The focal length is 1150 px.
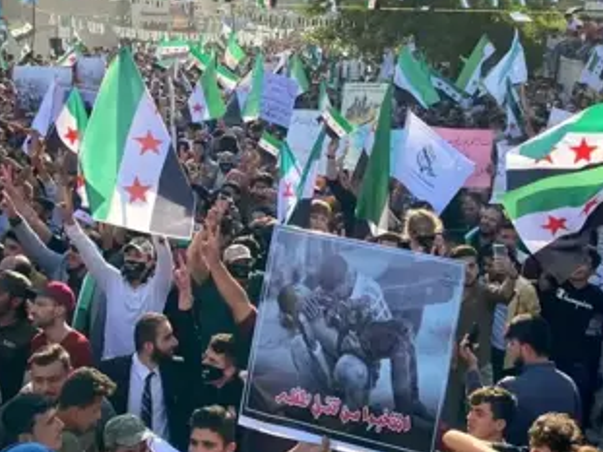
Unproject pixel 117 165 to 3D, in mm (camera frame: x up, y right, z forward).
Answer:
(370, -1134, 7066)

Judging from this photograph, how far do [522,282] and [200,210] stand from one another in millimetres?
4286

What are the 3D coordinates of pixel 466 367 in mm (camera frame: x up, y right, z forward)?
(-736, 859, 6060)

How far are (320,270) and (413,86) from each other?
37.1ft

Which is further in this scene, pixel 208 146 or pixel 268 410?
pixel 208 146

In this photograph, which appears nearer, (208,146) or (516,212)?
(516,212)

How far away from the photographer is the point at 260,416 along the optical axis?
4307 mm

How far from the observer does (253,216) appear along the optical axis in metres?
10.5

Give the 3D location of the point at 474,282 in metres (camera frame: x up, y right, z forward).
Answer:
(-0.35, 1.09, 7.32)

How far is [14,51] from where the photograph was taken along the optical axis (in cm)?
3398

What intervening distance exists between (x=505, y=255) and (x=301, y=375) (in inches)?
141

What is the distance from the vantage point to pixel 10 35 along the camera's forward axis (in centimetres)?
3256

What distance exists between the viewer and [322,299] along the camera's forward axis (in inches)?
171

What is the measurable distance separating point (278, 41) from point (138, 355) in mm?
43744

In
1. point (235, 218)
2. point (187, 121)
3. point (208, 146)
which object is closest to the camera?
point (235, 218)

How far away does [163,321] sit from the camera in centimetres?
549

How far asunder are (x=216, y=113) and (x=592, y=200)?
827 cm

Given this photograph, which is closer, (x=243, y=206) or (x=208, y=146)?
(x=243, y=206)

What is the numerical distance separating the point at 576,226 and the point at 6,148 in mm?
6813

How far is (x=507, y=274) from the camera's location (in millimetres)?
7434

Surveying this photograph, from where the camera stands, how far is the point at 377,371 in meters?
4.19

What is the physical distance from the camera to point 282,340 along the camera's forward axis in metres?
4.33

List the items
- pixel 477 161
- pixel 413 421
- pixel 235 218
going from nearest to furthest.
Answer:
pixel 413 421
pixel 235 218
pixel 477 161
